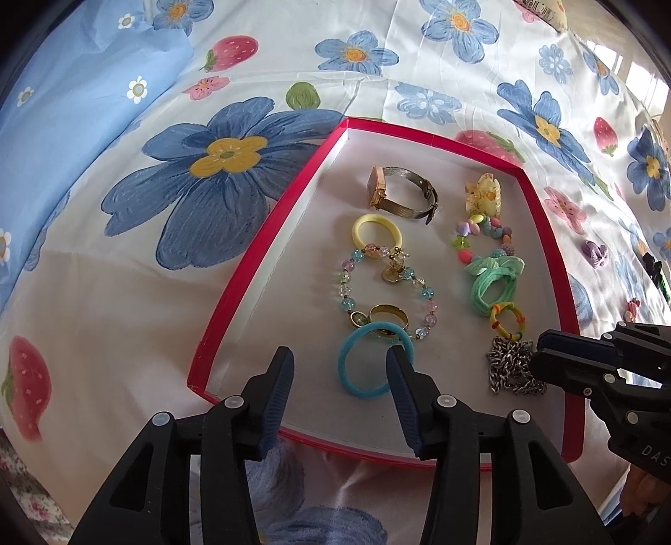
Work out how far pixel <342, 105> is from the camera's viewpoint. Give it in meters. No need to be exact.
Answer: Approximately 0.29 m.
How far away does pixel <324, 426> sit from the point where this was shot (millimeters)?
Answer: It's about 115 mm away.
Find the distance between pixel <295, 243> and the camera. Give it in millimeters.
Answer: Pixel <295, 243> sits about 175 mm away.
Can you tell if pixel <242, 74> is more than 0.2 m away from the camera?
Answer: Yes
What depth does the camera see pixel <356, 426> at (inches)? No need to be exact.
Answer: 5 in from the camera.
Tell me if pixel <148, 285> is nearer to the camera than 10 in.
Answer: Yes
